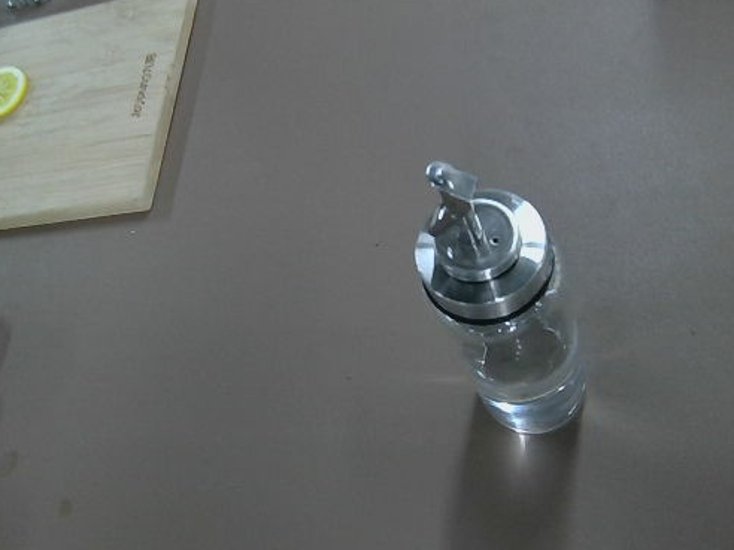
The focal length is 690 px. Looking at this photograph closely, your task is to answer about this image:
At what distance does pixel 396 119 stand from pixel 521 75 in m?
0.10

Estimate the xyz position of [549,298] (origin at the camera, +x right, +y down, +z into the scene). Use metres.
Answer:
(0.074, 0.010, 0.278)

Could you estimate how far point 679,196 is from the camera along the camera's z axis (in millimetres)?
421

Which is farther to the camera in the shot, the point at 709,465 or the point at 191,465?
the point at 191,465

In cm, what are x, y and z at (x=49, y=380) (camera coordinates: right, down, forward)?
(-23.7, 7.9, 51.3)

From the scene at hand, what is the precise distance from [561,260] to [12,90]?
52.9 cm

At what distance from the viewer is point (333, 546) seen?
394mm

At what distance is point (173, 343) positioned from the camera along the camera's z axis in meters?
0.49

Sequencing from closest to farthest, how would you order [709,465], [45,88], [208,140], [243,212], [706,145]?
[709,465], [706,145], [243,212], [208,140], [45,88]

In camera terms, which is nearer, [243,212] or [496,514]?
[496,514]

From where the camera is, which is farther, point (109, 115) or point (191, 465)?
point (109, 115)

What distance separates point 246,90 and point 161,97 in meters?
0.07

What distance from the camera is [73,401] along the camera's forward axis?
49.8 cm

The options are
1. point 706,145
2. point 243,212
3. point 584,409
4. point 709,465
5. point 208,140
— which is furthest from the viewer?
point 208,140

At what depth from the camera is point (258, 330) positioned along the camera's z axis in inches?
18.67

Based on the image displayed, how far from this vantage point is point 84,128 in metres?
0.60

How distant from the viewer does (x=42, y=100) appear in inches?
25.06

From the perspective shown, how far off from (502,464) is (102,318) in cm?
31.8

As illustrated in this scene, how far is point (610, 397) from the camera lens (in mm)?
382

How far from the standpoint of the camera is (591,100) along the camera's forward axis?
1.543ft

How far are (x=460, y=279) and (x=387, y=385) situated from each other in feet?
0.59

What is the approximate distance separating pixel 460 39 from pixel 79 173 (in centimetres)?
33.0

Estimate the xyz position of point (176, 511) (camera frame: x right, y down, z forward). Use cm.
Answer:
(-12.0, 15.0, 43.4)
